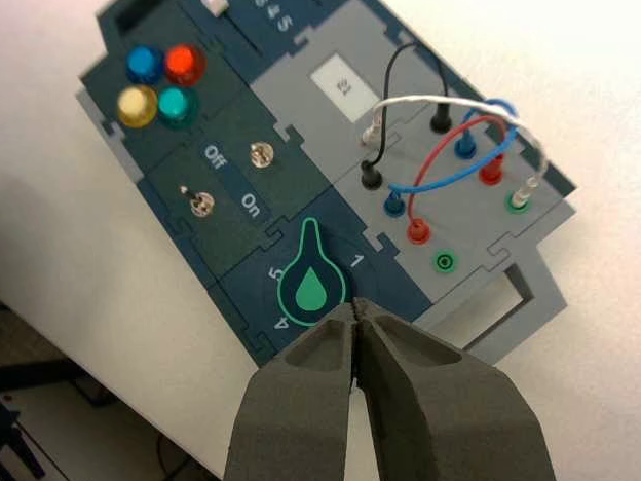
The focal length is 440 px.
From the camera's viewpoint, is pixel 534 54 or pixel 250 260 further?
pixel 534 54

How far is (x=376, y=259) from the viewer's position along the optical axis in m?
0.273

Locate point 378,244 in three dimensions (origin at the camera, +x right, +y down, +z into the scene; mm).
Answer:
(37, 2, 274)

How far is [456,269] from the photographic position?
10.27 inches

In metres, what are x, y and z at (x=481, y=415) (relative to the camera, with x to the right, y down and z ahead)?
(0.027, 0.029, 0.071)

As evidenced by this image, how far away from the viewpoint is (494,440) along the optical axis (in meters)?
0.070

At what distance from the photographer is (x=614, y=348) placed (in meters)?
0.287

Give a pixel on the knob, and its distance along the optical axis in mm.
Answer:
(311, 287), 263 mm

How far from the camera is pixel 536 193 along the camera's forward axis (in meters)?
0.259

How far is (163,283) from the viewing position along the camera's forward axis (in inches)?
15.71

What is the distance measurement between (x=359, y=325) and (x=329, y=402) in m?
0.046

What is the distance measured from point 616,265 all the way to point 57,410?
617mm

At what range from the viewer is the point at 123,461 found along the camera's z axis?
529 mm

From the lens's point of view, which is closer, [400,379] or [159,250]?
[400,379]

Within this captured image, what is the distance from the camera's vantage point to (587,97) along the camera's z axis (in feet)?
1.036

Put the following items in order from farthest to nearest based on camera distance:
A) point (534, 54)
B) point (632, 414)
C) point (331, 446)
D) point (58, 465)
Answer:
point (58, 465) → point (534, 54) → point (632, 414) → point (331, 446)

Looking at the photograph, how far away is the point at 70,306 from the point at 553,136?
0.444m

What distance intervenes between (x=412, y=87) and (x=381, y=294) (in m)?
0.138
